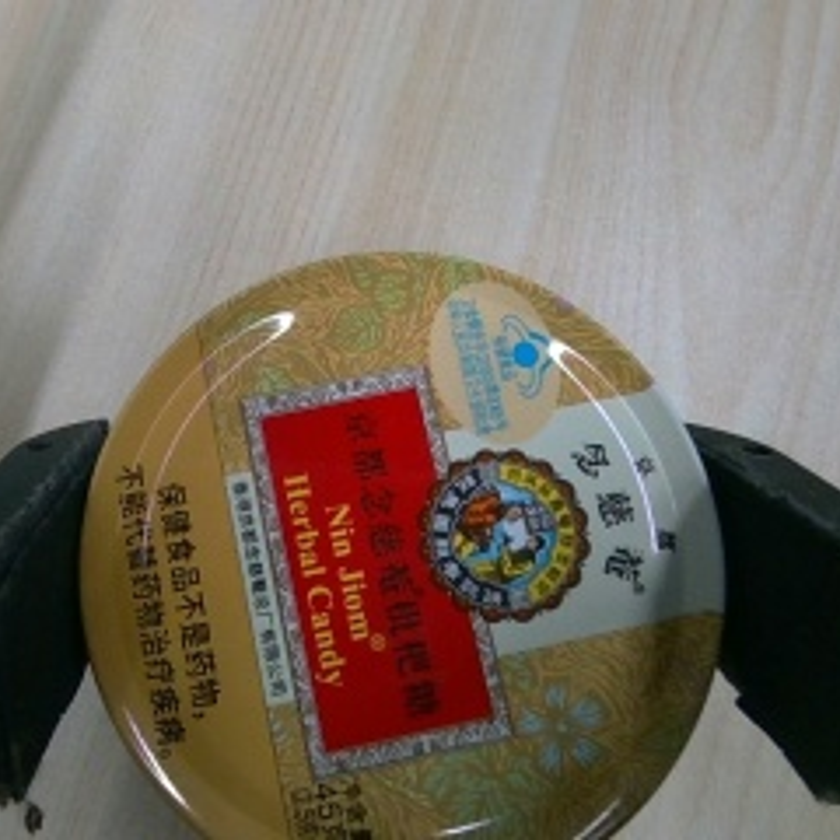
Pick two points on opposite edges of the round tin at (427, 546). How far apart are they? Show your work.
True span ≈ 6.6 cm
Endpoints: (85, 546), (719, 546)
Span in the image = 719 - 85 = 634 px
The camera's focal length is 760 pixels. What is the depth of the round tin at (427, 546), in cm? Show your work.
Depth = focal length * true span / span in the image = 760 * 6.6 / 634 = 7.9 cm
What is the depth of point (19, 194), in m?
0.132
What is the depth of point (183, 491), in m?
0.078
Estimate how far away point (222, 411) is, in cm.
7.9
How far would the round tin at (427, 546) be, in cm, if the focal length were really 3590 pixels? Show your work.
Depth = focal length * true span / span in the image = 3590 * 6.6 / 634 = 37.4 cm
